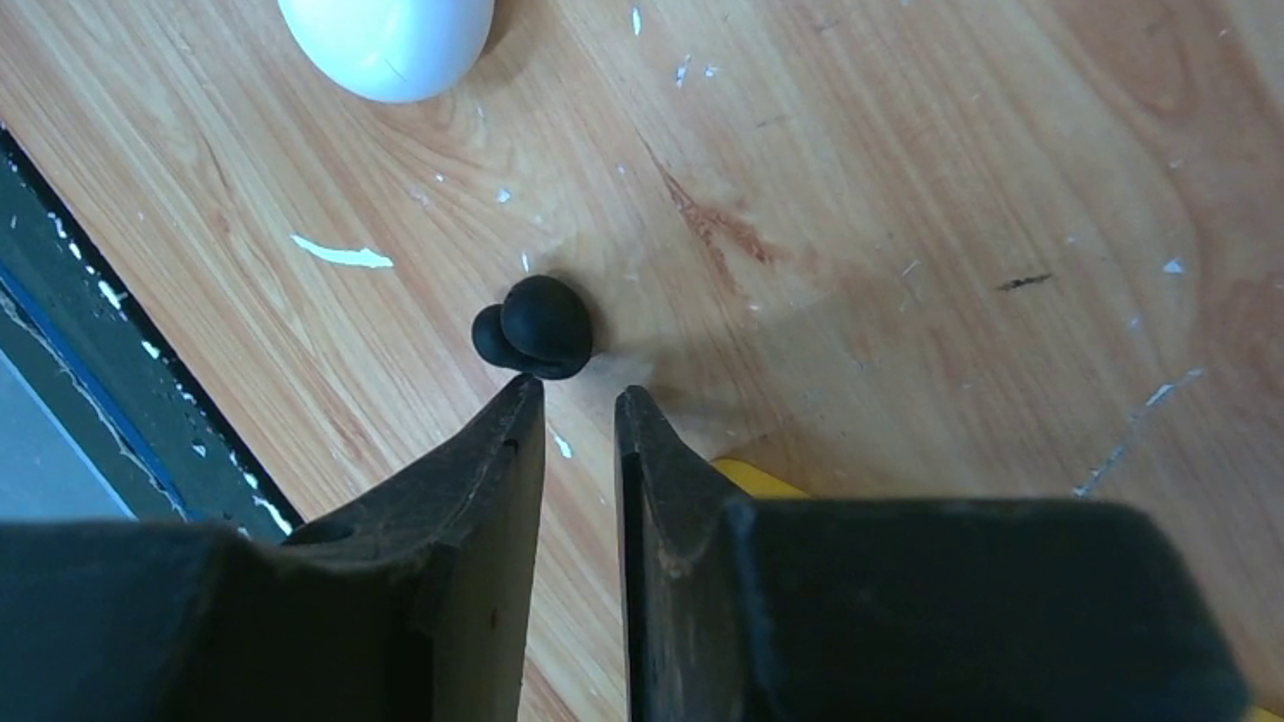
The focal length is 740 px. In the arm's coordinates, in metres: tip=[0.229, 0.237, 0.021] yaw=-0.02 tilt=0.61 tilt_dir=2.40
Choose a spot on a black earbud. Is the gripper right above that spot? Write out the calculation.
Black earbud: pixel (535, 329)
Spot straight below the gripper: (590, 379)
Gap right in the image ~ -0.007 m
Gap up in the image ~ 0.014 m
Image right, in the arm's axes = (cos(yaw), sin(yaw)) = (cos(-0.02), sin(-0.02)) = (1.000, -0.020)
Image up, in the arm's axes = (-sin(yaw), cos(yaw)) = (0.020, 1.000)
Move = gap right * image right + gap up * image up = -0.007 * (1.000, -0.020) + 0.014 * (0.020, 1.000) = (-0.007, 0.014) m
Target = tip + move = (0.229, 0.237) + (-0.007, 0.014) = (0.222, 0.251) m
Length of the move = sqrt((-0.007)**2 + 0.014**2) = 0.016 m
Lined up (within 0.02 m)? 0.016 < 0.02, so yes
